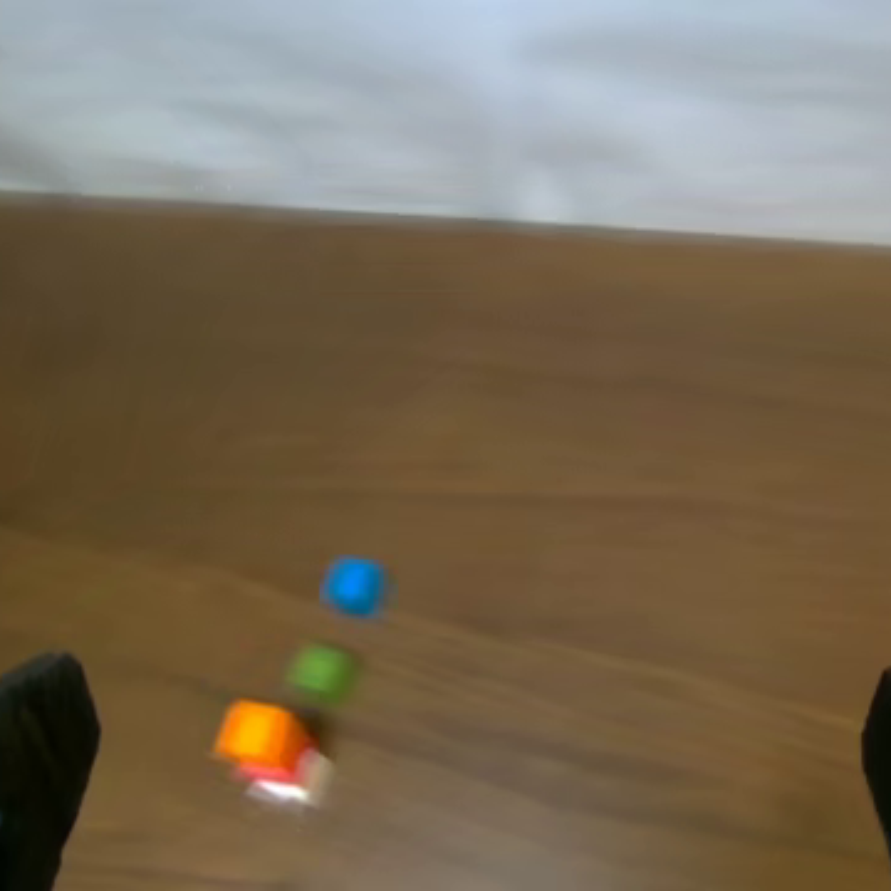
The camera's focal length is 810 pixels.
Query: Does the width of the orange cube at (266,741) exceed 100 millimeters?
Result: No
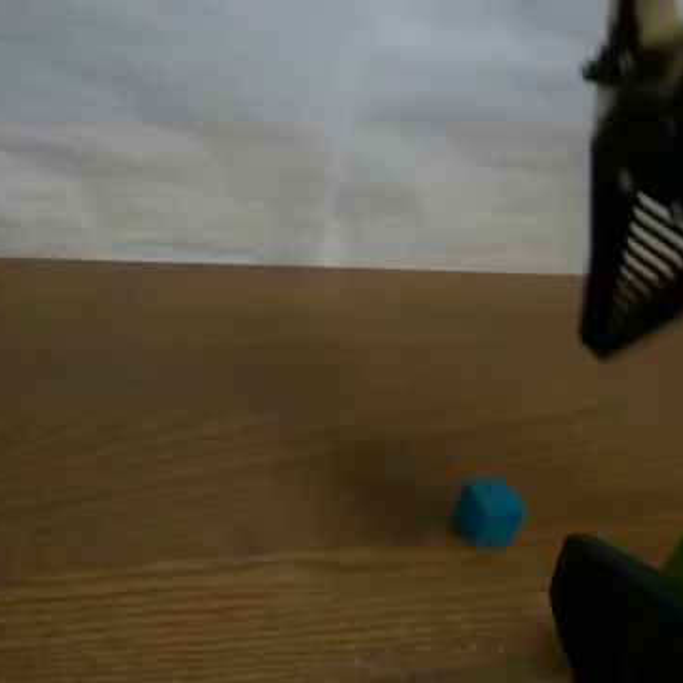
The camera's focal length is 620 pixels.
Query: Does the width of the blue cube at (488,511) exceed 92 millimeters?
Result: No
